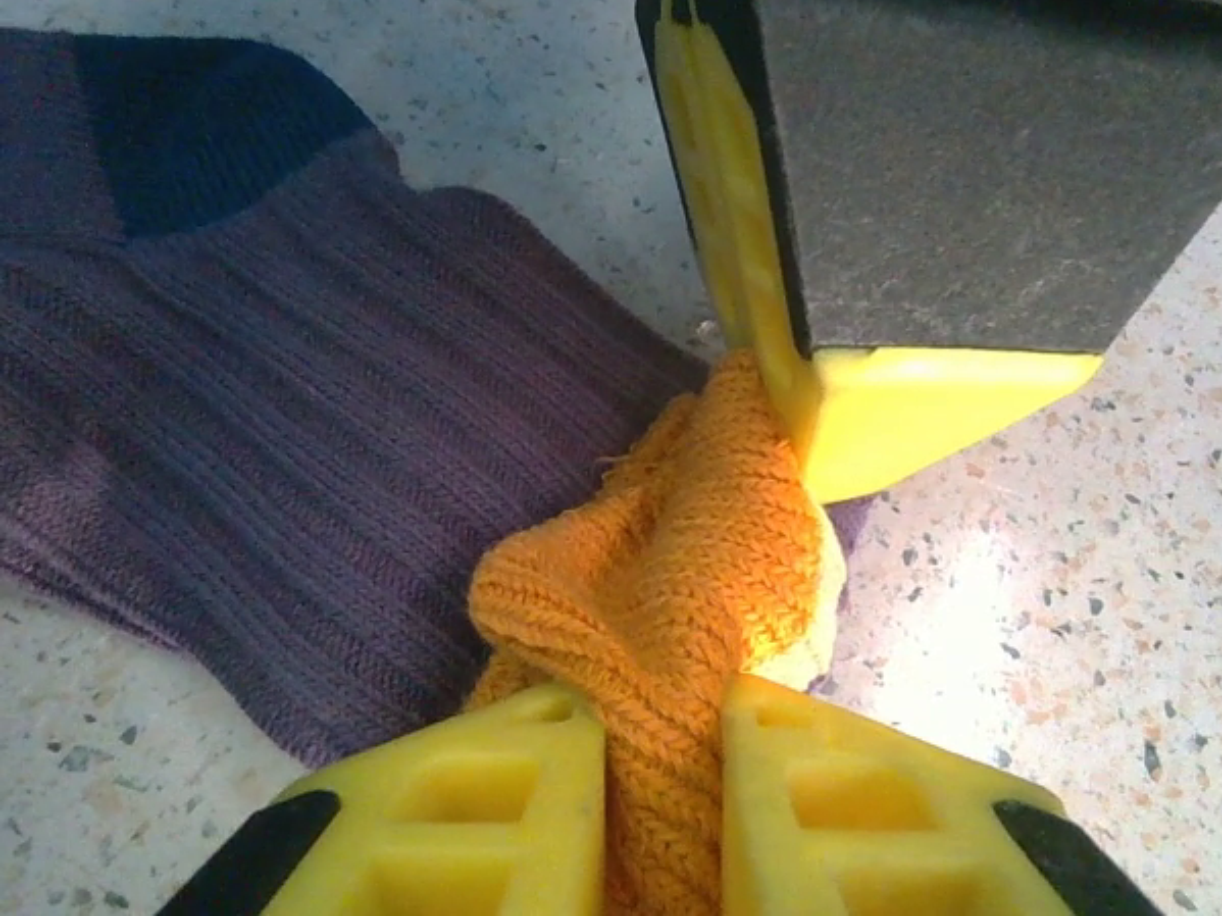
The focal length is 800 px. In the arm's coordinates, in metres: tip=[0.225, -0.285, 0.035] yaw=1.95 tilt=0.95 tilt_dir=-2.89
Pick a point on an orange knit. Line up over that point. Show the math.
Orange knit: pixel (674, 549)
Where the gripper would land: (663, 717)
Gap right in the picture ≈ 0.000 m
Gap up in the picture ≈ 0.018 m
Picture right, in the arm's axes = (cos(yaw), sin(yaw)) = (cos(1.95), sin(1.95)) = (-0.370, 0.929)
Picture up, in the arm's axes = (-sin(yaw), cos(yaw)) = (-0.929, -0.370)
Move = gap right × picture right + gap up × picture up = 0.000 × (-0.370, 0.929) + 0.018 × (-0.929, -0.370) = (-0.017, -0.007) m
Target = tip + move = (0.225, -0.285) + (-0.017, -0.007) = (0.208, -0.292) m
Distance to move = √((-0.017)² + (-0.007)²) = 0.018 m
Lined up to begin with (within 0.02 m)? 0.018 < 0.02, so yes
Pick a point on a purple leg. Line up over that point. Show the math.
Purple leg: pixel (307, 468)
Where the gripper would land: (663, 717)
Gap right in the picture ≈ -0.053 m
Gap up in the picture ≈ 0.038 m
Picture right, in the arm's axes = (cos(yaw), sin(yaw)) = (cos(1.95), sin(1.95)) = (-0.370, 0.929)
Picture up, in the arm's axes = (-sin(yaw), cos(yaw)) = (-0.929, -0.370)
Move = gap right × picture right + gap up × picture up = -0.053 × (-0.370, 0.929) + 0.038 × (-0.929, -0.370) = (-0.016, -0.063) m
Target = tip + move = (0.225, -0.285) + (-0.016, -0.063) = (0.209, -0.348) m
Distance to move = √((-0.016)² + (-0.063)²) = 0.065 m
Lined up to begin with (within 0.02 m)? 0.065 ≥ 0.02, so no
